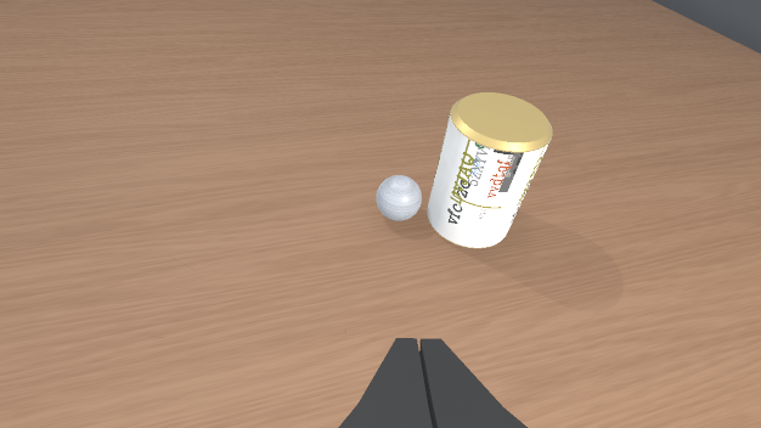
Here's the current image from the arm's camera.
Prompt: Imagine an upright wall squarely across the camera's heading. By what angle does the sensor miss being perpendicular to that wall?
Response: 44°

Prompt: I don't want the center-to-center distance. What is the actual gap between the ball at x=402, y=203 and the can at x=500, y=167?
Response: 8 millimetres

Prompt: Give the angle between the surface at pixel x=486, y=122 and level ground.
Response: 0°

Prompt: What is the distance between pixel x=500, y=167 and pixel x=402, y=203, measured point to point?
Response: 88 millimetres

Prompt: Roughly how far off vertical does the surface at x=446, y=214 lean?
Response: 0°

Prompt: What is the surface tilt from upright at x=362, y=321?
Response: 90°

